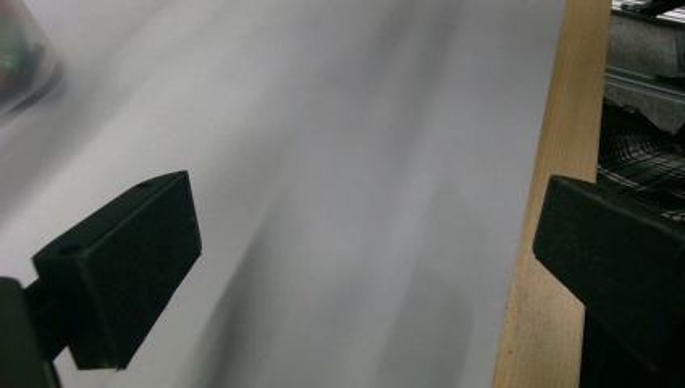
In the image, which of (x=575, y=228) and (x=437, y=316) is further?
(x=437, y=316)

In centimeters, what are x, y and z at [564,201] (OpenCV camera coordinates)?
(5.3, 0.2, 8.4)

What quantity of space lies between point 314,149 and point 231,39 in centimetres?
8.5

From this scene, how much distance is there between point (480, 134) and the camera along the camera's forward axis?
0.501 ft

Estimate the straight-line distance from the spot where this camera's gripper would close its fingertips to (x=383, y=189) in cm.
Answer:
2.7

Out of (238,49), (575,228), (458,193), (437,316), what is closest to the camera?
(575,228)

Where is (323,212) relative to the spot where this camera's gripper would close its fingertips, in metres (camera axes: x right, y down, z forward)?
(-0.017, 0.005, 0.021)

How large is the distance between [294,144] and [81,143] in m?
0.09

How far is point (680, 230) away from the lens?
2.49 inches

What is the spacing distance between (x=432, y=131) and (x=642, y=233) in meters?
0.10

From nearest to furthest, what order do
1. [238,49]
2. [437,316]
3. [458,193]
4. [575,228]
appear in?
1. [575,228]
2. [437,316]
3. [458,193]
4. [238,49]

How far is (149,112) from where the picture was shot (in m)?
0.16

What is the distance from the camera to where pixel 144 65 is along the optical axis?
0.17m

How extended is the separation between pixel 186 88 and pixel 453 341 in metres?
0.15

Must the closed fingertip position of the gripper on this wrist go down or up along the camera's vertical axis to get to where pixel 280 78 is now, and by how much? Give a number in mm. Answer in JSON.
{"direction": "up", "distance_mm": 58}

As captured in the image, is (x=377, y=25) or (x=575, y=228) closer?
(x=575, y=228)

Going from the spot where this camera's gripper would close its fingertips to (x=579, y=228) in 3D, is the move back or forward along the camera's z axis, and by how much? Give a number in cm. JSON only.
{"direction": "back", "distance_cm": 3.1}

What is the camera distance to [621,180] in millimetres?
257

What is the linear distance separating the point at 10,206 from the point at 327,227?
0.394ft

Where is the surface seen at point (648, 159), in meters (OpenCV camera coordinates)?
(0.231, -0.026, 0.262)

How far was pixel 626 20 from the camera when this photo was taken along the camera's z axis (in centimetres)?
134.9

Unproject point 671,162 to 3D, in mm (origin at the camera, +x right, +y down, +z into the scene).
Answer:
(245, -24, 259)

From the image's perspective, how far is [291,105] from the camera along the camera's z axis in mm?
159

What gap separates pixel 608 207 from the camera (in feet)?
0.24

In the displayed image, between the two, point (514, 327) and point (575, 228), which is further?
point (514, 327)

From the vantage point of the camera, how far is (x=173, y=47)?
17.9 cm

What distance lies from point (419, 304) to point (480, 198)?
5.0cm
